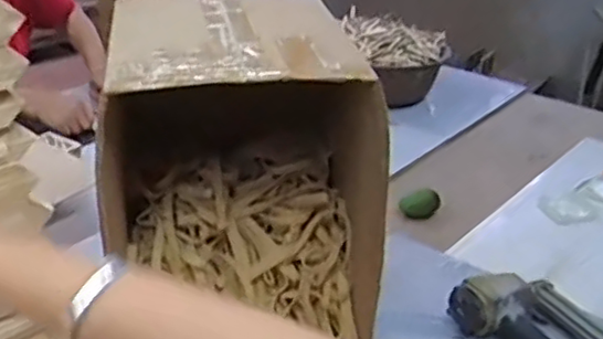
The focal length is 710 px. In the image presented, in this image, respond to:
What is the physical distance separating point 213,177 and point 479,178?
728 mm

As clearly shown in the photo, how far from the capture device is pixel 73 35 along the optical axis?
63.78 inches

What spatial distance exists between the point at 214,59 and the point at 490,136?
927mm

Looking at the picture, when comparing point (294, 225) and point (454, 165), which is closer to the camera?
point (294, 225)

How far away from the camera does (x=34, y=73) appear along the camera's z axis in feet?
6.92

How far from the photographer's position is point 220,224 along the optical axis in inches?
31.48

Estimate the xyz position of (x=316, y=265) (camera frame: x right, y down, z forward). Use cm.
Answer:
(1.7, 11.0, 81.6)

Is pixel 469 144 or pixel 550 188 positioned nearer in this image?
pixel 550 188

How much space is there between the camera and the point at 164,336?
38.7cm

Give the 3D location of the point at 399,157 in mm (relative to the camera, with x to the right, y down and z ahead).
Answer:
(199, -25, 1444)

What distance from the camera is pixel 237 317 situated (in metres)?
0.40

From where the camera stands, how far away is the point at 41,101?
1332 millimetres

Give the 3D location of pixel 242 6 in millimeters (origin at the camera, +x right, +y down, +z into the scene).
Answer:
(-67, -186, 818)

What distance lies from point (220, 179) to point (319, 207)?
12.2cm

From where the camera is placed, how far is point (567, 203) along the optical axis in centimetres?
118.5

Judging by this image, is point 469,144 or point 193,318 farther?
point 469,144

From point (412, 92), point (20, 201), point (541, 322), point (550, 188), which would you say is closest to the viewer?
point (20, 201)

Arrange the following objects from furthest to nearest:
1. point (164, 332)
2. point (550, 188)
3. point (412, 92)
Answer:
1. point (412, 92)
2. point (550, 188)
3. point (164, 332)

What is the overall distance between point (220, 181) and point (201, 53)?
0.650ft

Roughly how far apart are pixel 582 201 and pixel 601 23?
137.1 cm

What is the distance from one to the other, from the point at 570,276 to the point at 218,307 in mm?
848

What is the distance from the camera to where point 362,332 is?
2.698 ft

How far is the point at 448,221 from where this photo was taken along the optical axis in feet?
3.84
